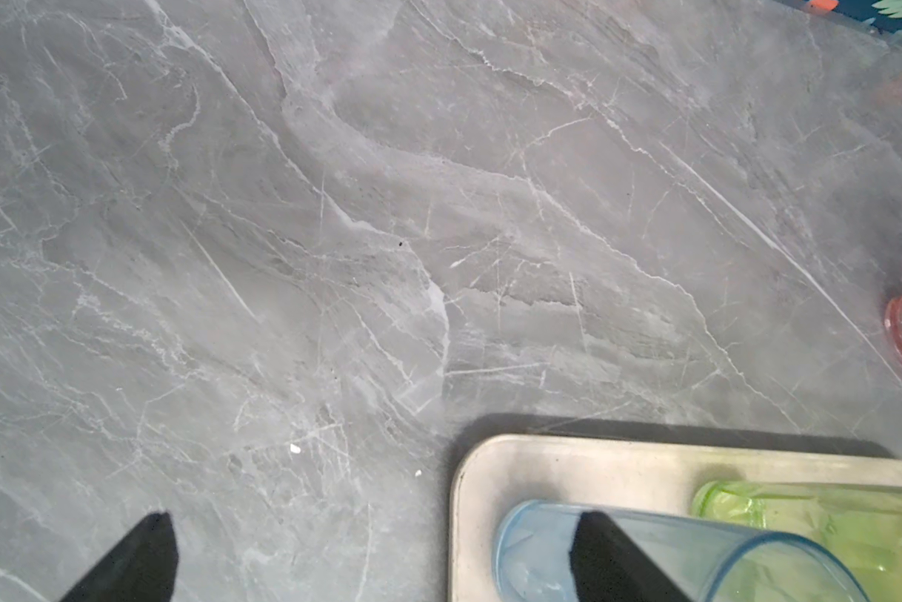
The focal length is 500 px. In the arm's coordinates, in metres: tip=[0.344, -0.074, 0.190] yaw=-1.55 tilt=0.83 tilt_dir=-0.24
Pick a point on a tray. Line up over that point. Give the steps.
Tray: pixel (515, 467)
Going straight down, the gripper lands at: (279, 477)
Offset right in the image ≈ 0.135 m
Offset up in the image ≈ 0.002 m
Image right, in the arm's axes = (cos(yaw), sin(yaw)) = (cos(-1.55), sin(-1.55)) = (0.021, -1.000)
Image up, in the arm's axes = (-sin(yaw), cos(yaw)) = (1.000, 0.021)
Move = offset right × image right + offset up × image up = 0.135 × (0.021, -1.000) + 0.002 × (1.000, 0.021) = (0.005, -0.135) m
New position = tip + move = (0.344, -0.074) + (0.005, -0.135) = (0.349, -0.209) m
Distance to move = √(0.005² + (-0.135)²) = 0.135 m
Lined up already (within 0.02 m)? 0.135 ≥ 0.02, so no
